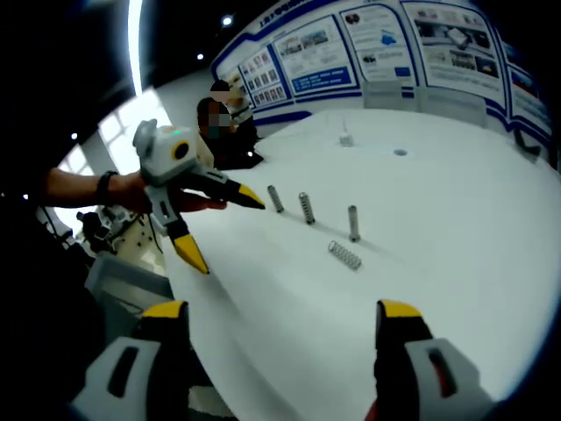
distance from the loose spring @ (344, 254) to the bare pin @ (352, 224) - 0.043 m
depth of the spot at pixel (289, 129) - 0.887 m
the spot at pixel (355, 245)–the spot at pixel (352, 117) distance - 0.790 m
true distance the spot at pixel (253, 278) to the spot at pixel (289, 129) - 0.841 m
depth to the loose spring @ (344, 254) - 0.233 m
